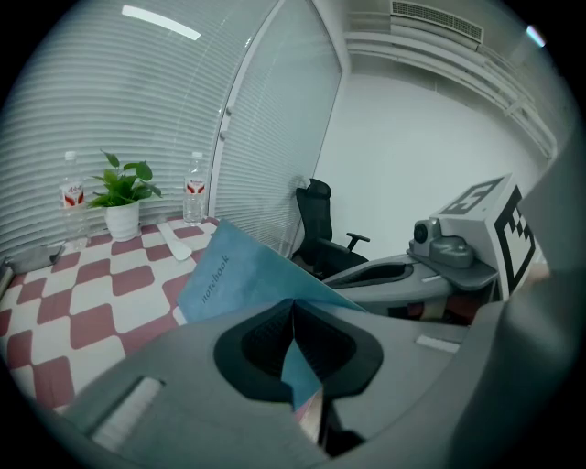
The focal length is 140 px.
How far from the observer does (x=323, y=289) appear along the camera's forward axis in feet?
0.269

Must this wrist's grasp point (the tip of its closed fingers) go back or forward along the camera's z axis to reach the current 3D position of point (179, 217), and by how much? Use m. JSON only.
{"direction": "forward", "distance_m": 0.310}

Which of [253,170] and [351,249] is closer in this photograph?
[253,170]

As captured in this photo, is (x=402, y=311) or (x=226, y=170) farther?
(x=226, y=170)

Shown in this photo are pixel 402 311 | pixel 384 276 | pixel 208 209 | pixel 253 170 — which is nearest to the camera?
pixel 402 311

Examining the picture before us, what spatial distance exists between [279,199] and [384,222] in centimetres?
116.8

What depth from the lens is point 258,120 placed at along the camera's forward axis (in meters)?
0.573

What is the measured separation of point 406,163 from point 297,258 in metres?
1.741

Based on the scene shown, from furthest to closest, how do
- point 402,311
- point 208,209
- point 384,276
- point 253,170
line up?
1. point 253,170
2. point 208,209
3. point 384,276
4. point 402,311

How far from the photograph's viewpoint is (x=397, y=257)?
0.119 m

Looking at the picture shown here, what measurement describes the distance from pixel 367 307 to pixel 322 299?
3.0 cm

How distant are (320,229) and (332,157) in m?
0.832

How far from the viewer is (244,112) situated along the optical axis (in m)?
0.487

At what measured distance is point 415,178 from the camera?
112.4cm

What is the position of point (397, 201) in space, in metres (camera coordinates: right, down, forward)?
(1.131, -0.333, 1.263)

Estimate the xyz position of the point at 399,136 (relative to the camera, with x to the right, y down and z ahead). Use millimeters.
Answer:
(1136, -1022, 1074)

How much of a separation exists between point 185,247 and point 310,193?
1142 mm

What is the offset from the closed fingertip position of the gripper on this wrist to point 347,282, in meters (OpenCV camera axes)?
(0.042, -0.007, 0.009)

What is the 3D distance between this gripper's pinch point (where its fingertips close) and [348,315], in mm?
46

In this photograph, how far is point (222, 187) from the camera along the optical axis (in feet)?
1.904

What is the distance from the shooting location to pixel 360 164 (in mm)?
1319

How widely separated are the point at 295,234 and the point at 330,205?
550mm

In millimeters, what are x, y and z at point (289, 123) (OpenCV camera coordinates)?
(-20, -723, 771)

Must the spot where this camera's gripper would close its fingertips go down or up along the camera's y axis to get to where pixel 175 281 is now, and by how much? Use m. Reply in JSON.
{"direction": "down", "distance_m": 0.035}

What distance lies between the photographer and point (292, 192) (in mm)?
1220

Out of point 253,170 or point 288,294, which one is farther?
point 253,170

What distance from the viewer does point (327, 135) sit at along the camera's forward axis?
1346 mm
